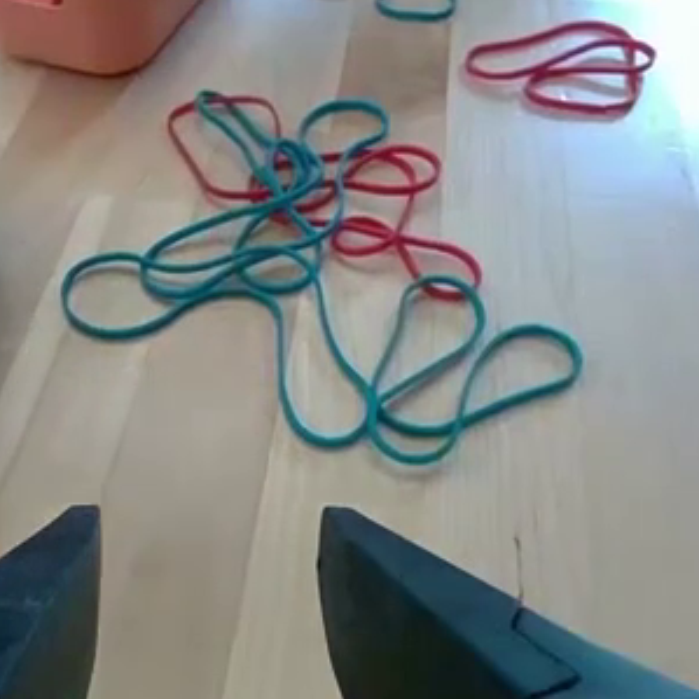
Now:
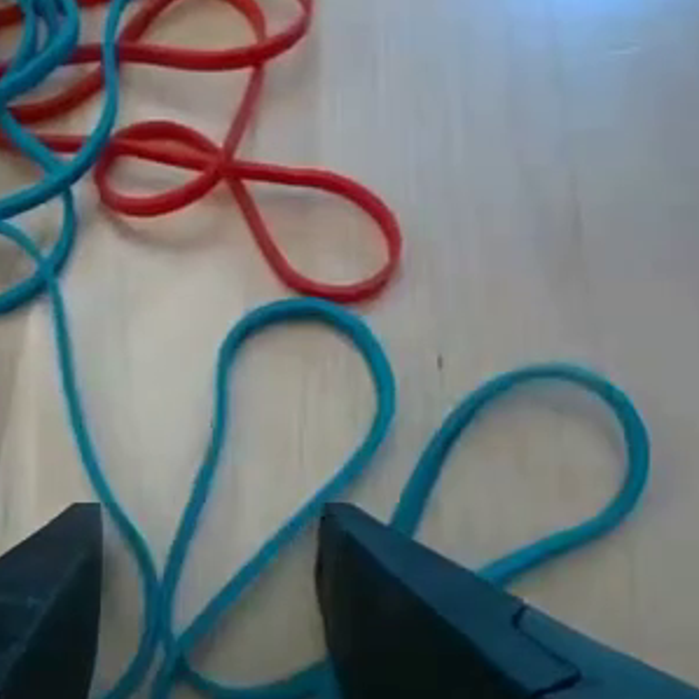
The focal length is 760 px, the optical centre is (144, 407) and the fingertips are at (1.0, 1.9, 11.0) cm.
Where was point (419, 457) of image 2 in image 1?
[480, 353]
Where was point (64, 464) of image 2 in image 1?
[321, 352]
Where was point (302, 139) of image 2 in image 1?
[433, 228]
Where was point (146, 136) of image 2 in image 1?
[357, 222]
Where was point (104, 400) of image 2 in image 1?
[339, 329]
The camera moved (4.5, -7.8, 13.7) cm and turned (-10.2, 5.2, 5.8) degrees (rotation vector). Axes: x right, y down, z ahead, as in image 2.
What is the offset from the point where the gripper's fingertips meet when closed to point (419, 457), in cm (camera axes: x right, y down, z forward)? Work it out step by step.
Same point in image 1: (480, 353)
Lens distortion: small
Without the rotation = (480, 353) rotated by (10.2, -5.2, -5.8) degrees = (396, 188)
Disparity in y = 188 - 457 = -269 px
Pixels from centre = 188 - 407 = -219 px
Depth = (focal length * move down - pixels from centre * move ahead) / disparity = (760 * (-7.8) - (-219) * 13.7) / (-269) = (-5928 - (-3000.3)) / (-269) = -2927.7 / (-269) = 10.9 cm
Right of the camera = (x - centre x) * depth / focal length = (419 - 144) * 10.9 / 760 = 3.9 cm
Down from the camera = (y - centre y) * depth / focal length = (457 - 407) * 10.9 / 760 = 0.7 cm
From the fingertips = (right, down, depth) - fingertips = (3.9, 0.7, 10.9) - (1.0, 1.9, 11.0) = (2.9, -1.2, -0.1) cm
Between the fingers? maybe
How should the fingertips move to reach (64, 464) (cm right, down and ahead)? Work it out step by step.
Same point in image 1: (321, 352)
Lens distortion: small
Without the rotation = (321, 352) rotated by (10.2, -5.2, -5.8) degrees = (240, 200)
Disparity in y = 200 - 464 = -264 px
Pixels from centre = 200 - 407 = -207 px
Depth = (focal length * move down - pixels from centre * move ahead) / disparity = (760 * (-7.8) - (-207) * 13.7) / (-264) = (-5928 - (-2835.9)) / (-264) = -3092.1 / (-264) = 11.7 cm
Right of the camera = (x - centre x) * depth / focal length = (64 - 144) * 11.7 / 760 = -1.2 cm
Down from the camera = (y - centre y) * depth / focal length = (464 - 407) * 11.7 / 760 = 0.9 cm
From the fingertips = (right, down, depth) - fingertips = (-1.2, 0.9, 11.7) - (1.0, 1.9, 11.0) = (-2.2, -1.0, 0.7) cm
Between the fingers? maybe
